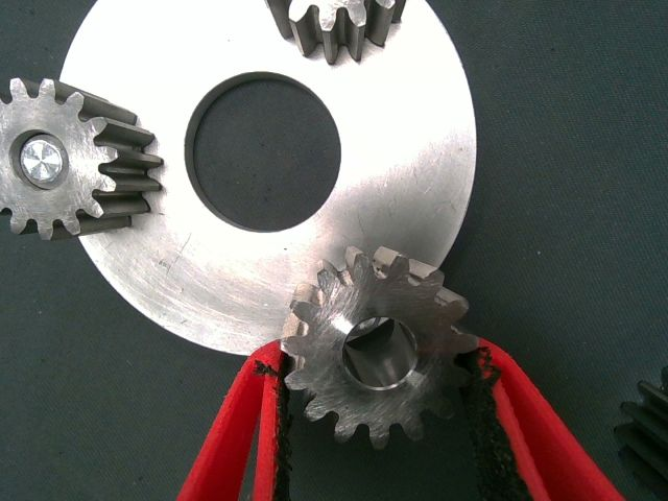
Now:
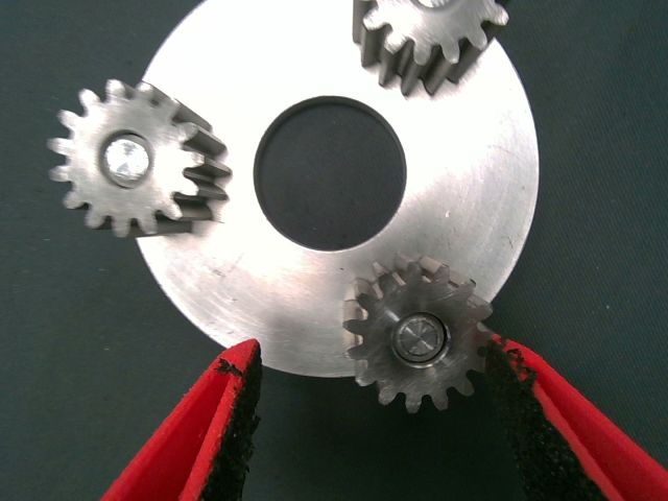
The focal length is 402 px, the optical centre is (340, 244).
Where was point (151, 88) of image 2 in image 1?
[56, 84]
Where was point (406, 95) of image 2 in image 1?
[332, 64]
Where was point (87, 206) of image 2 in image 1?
[9, 211]
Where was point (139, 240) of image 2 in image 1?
[81, 239]
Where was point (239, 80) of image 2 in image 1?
[158, 66]
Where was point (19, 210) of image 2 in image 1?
out of view
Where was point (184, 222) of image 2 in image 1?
[119, 218]
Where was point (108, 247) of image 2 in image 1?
[54, 249]
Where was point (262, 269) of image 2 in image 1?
[206, 256]
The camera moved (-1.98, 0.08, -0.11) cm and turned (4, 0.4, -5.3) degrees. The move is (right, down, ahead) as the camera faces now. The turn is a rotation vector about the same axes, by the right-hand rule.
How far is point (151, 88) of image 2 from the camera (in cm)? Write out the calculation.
In image 1: (56, 84)
Lens distortion: small
Corrected for the turn = (56, 84) rotated by (-4, -0.4, 5.3) degrees = (74, 90)
Parallax in x = 74 - 151 = -77 px
Pixels from centre = 74 - 340 = -266 px
Depth = (focal length * move right - pixels from centre * move ahead) / parallax = (402 * (-1.98) - (-266) * (-0.11)) / (-77) = (-795.96 - 29.26) / (-77) = -825.22 / (-77) = 10.7 cm
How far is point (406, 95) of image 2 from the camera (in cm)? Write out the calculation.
In image 1: (332, 64)
Lens distortion: small
Corrected for the turn = (332, 64) rotated by (-4, -0.4, 5.3) degrees = (344, 97)
Parallax in x = 344 - 406 = -62 px
Pixels from centre = 344 - 340 = 4 px
Depth = (focal length * move right - pixels from centre * move ahead) / parallax = (402 * (-1.98) - 4 * (-0.11)) / (-62) = (-795.96 - (-0.44)) / (-62) = -795.52 / (-62) = 12.8 cm
